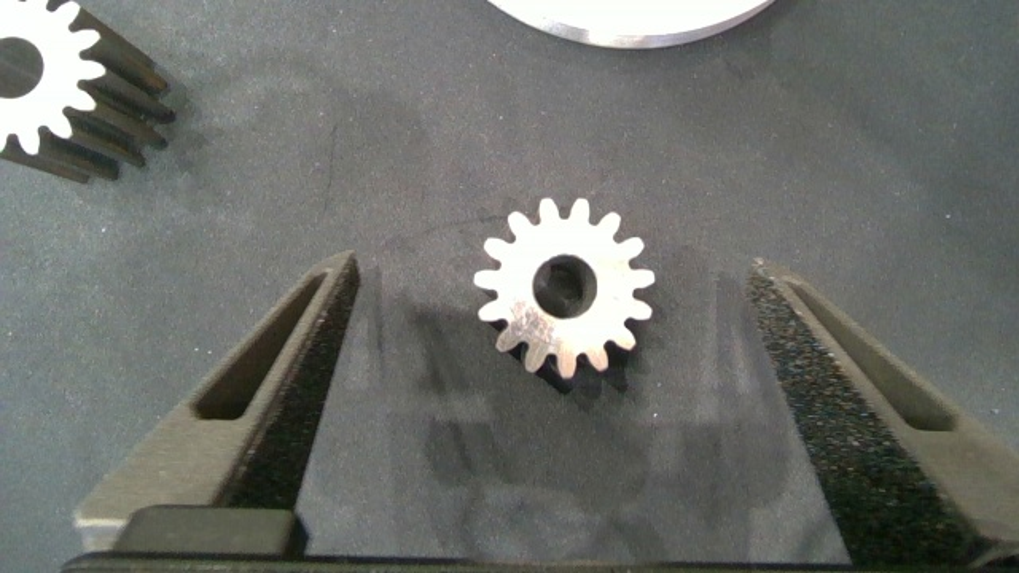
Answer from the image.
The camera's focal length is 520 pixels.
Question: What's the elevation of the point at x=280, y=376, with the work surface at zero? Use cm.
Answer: Its height is 5.9 centimetres.

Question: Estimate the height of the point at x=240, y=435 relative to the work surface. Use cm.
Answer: It's 6.9 centimetres up.

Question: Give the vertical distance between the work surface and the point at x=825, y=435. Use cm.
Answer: It's 5.4 centimetres up.

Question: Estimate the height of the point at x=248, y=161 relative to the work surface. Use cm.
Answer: Its height is 0.0 centimetres.

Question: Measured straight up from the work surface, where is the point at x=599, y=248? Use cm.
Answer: It's 2.4 centimetres up.

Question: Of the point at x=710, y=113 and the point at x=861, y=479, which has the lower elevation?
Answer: The point at x=710, y=113 is lower.

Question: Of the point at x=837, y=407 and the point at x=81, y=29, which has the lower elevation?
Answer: The point at x=81, y=29 is lower.

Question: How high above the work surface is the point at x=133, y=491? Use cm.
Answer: It's 7.7 centimetres up.

